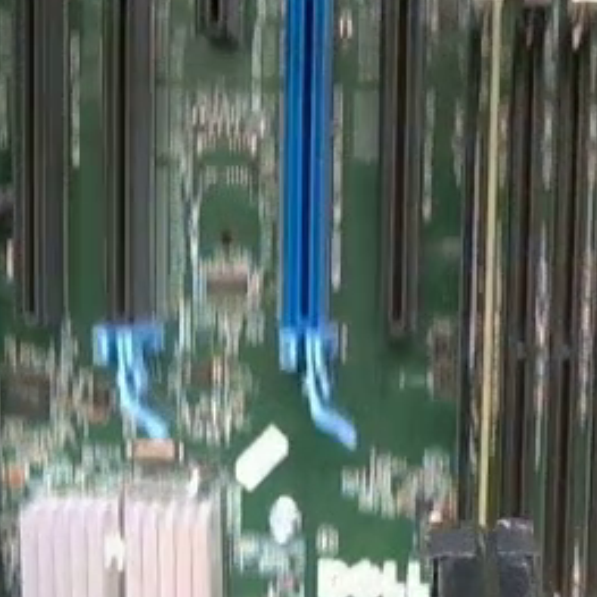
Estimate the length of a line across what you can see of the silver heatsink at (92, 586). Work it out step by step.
True size ≈ 4.5 cm
Edges: (22, 591), (221, 579)
Size in the image = √((221 − 22)² + (591 − 579)²) = 199 px
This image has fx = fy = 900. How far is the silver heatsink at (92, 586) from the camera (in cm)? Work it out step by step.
Depth = focal length × true size ÷ size in the image = 900 × 4.5 ÷ 199 = 20.4 cm
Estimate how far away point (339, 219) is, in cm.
20.6
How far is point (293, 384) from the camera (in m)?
0.208
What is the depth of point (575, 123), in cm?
20.1
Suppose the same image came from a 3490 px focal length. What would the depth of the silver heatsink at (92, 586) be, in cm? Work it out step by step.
Depth = focal length × true size ÷ size in the image = 3490 × 4.5 ÷ 199 = 78.9 cm
